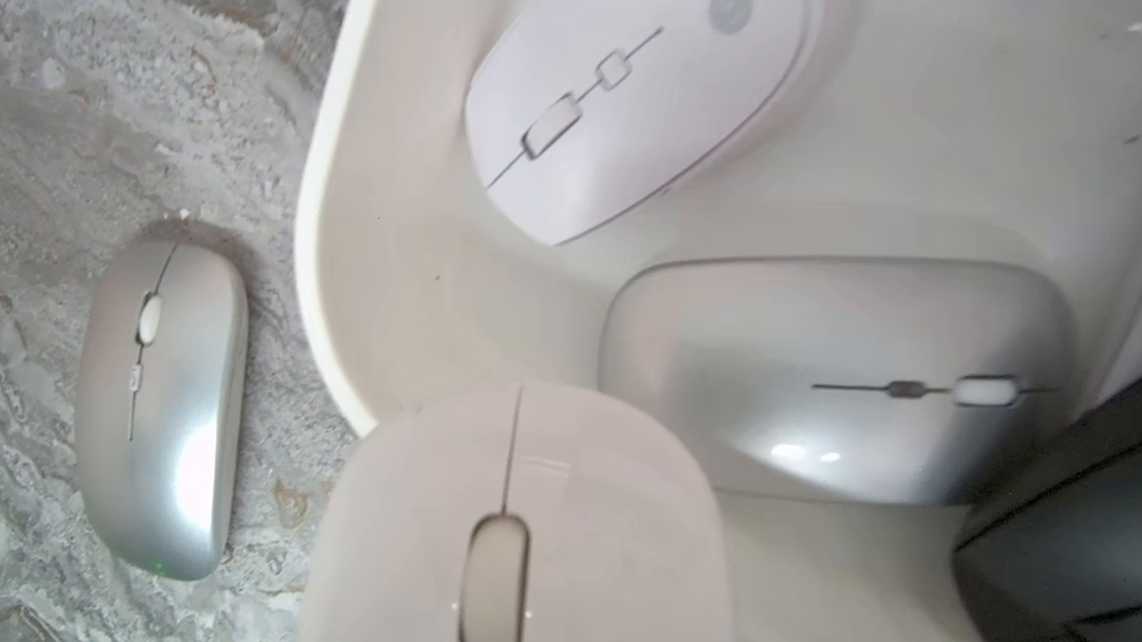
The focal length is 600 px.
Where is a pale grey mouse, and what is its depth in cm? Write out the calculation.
Pixel: (161, 371)
Endpoints: (140, 566), (175, 244)
Apparent size = √((175 - 140)² + (566 - 244)²) = 324 px
True size ≈ 10.6 cm
Distance from the camera = focal length × true size / apparent size = 600 × 10.6 / 324 = 19.6 cm
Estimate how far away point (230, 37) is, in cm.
19.9
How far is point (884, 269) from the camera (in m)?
0.156
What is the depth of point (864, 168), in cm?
16.0
